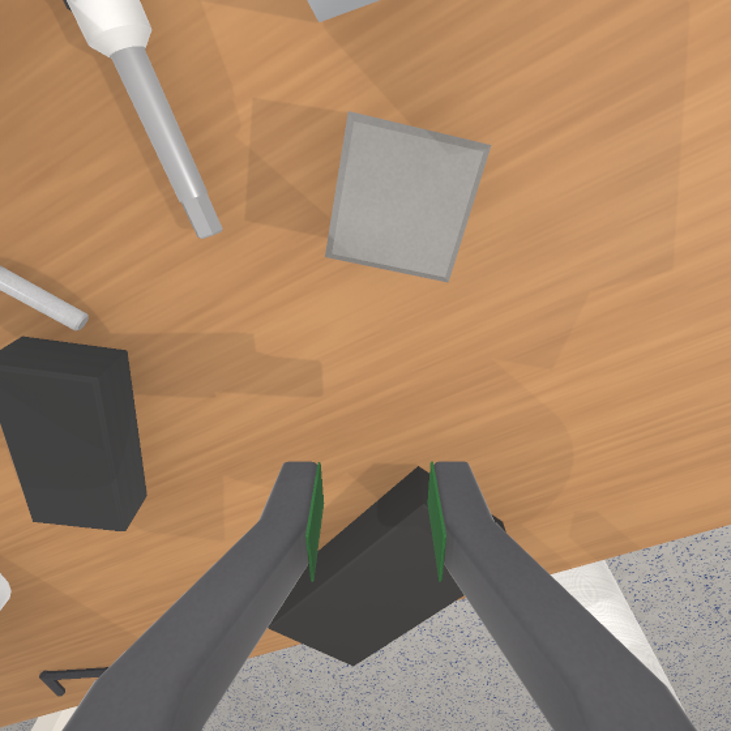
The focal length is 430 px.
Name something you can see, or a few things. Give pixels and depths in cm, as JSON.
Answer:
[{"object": "hex key", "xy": [67, 674], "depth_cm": 24.4}, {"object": "box", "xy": [371, 578], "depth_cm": 17.0}, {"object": "block", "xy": [404, 197], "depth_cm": 9.2}]

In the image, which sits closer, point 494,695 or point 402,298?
point 402,298

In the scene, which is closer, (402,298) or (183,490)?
(402,298)

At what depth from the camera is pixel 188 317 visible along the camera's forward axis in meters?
0.14

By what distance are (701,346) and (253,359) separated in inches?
5.80

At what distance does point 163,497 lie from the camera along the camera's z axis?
178 millimetres

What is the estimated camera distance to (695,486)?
171mm

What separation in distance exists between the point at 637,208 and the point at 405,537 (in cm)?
12.8

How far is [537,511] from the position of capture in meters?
0.18

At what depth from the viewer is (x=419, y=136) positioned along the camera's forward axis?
86mm

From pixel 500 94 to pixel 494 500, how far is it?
0.465 ft

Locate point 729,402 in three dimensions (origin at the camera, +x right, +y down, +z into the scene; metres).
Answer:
(0.127, 0.013, 0.152)

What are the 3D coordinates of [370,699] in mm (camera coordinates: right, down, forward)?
(22, 1572, 2037)

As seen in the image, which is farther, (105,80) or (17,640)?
(17,640)

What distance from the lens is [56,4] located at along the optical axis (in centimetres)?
10.0

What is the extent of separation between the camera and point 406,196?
0.09m

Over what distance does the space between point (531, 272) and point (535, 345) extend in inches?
0.99

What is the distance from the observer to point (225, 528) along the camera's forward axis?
0.612ft
